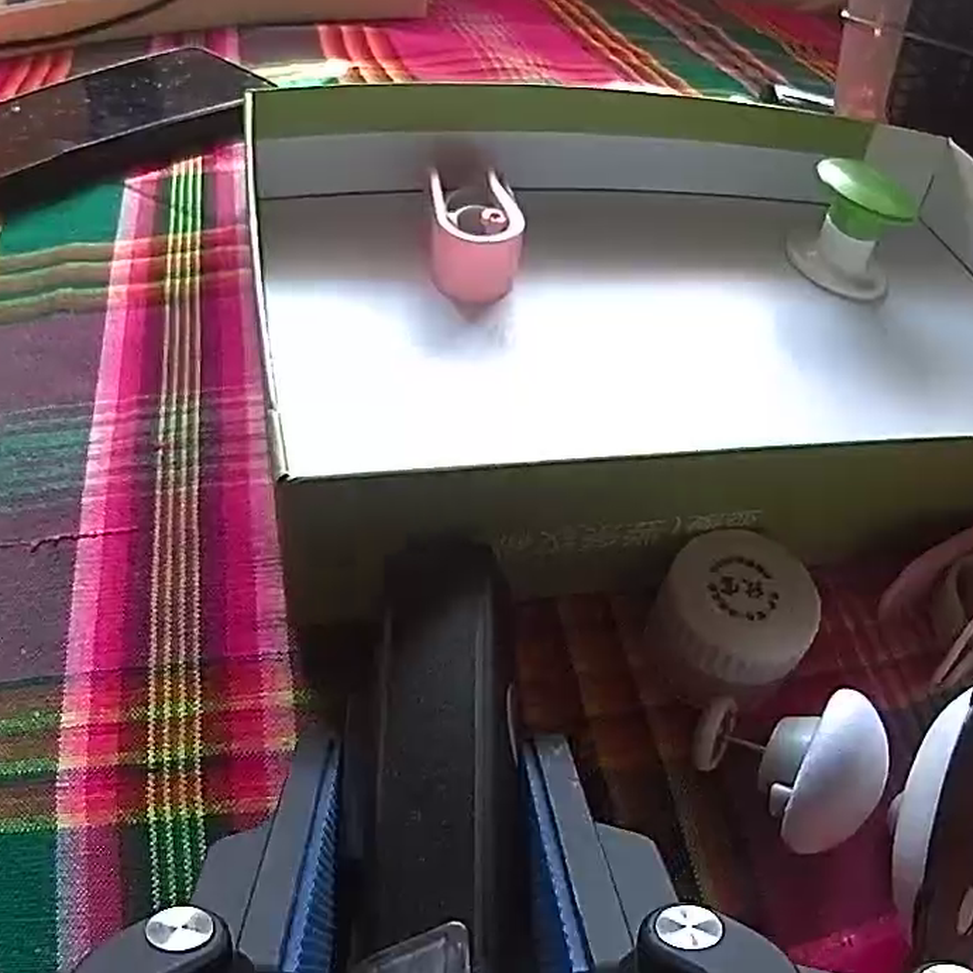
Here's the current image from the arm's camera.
**Question:** In the real world, how wide is the pink clip at pixel (x=478, y=229)? A rough figure will do.
**Answer:** 2 cm.

**Question:** From this vantage point, how far off is the pink clip at pixel (x=478, y=229)? A rough figure will do.
**Answer:** 21 cm.

